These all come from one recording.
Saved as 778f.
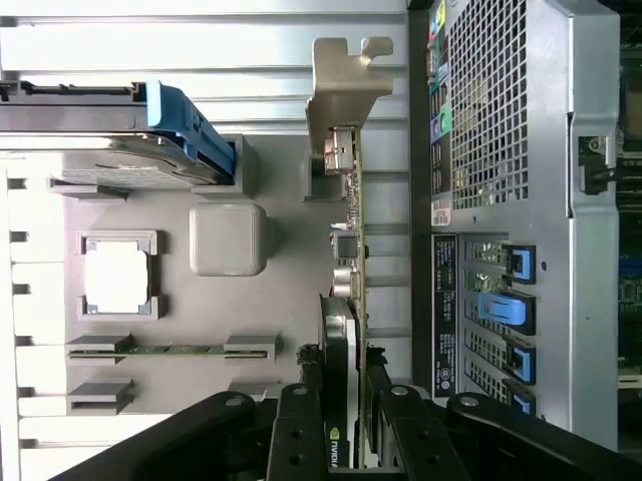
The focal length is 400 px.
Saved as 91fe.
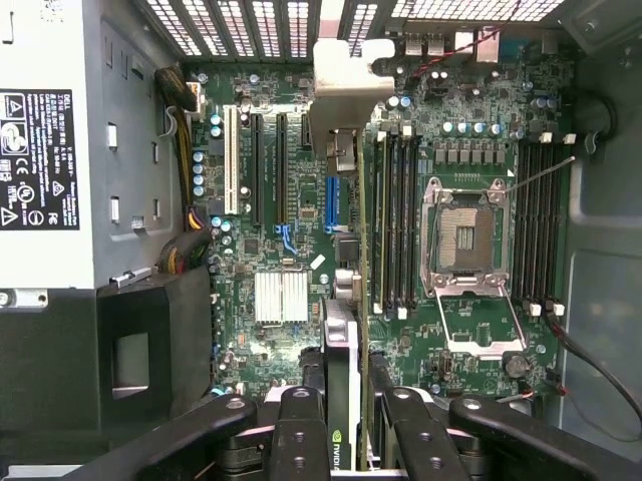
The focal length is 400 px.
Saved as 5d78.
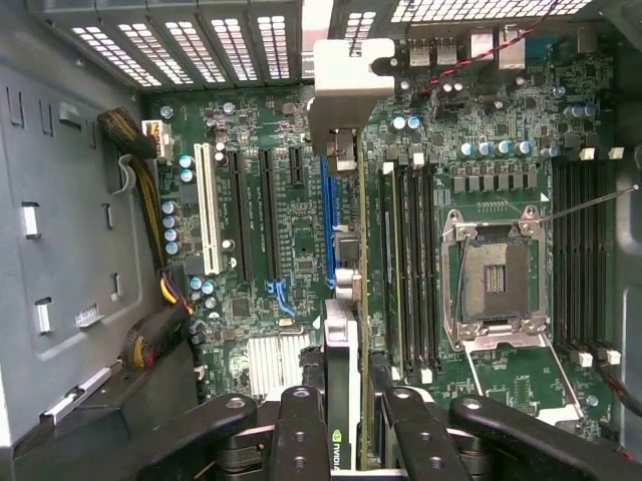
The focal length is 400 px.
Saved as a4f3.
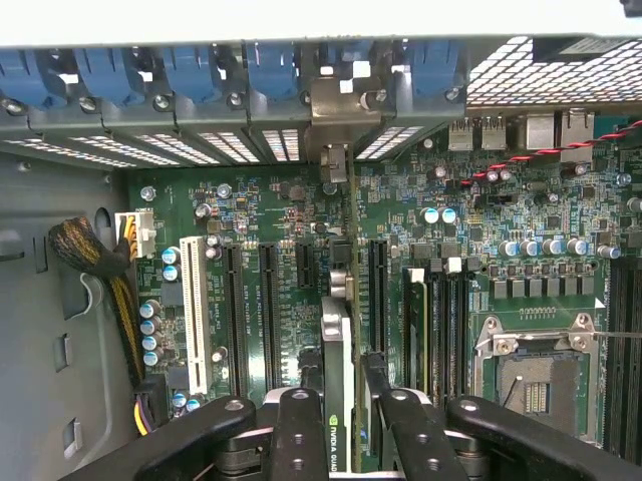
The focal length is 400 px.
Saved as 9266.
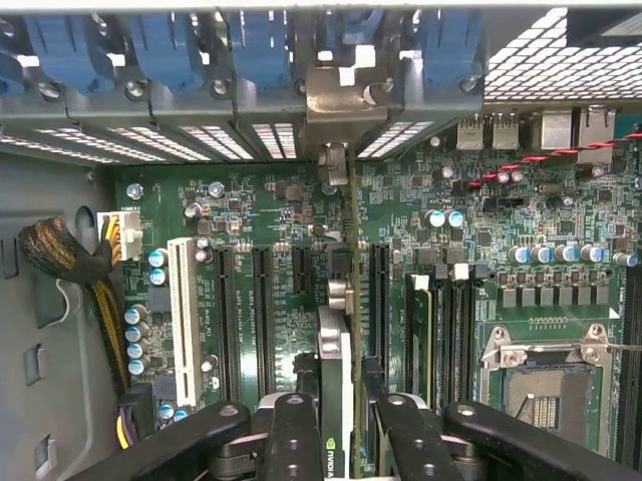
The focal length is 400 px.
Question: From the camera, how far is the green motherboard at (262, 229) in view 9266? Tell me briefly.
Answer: Somewhere near 208 mm.

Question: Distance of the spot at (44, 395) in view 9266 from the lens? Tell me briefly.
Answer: Looks like 157 mm.

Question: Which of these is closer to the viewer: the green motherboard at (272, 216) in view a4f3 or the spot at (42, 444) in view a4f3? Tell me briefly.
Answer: The spot at (42, 444) in view a4f3 is closest.

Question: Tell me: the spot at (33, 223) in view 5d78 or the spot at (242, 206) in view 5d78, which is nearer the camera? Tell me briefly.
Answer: I'd say the spot at (33, 223) in view 5d78.

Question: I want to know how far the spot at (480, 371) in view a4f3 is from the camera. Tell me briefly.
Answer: 233 mm or so.

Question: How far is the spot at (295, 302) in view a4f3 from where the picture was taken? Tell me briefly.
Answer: It's 226 mm away.

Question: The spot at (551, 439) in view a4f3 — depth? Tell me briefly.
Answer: Its depth is about 80 mm.

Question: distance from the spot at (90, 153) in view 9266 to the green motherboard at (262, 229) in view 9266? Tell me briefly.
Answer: Straight line: 85 mm.

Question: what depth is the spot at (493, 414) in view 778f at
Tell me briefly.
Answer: Around 96 mm.

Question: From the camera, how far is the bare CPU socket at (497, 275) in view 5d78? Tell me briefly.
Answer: Its depth is about 283 mm.

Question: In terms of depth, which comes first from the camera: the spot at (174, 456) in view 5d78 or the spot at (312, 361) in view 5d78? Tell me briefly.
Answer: The spot at (174, 456) in view 5d78 is the nearer one.

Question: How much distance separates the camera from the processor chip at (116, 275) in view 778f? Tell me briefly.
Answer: I'd estimate 277 mm.

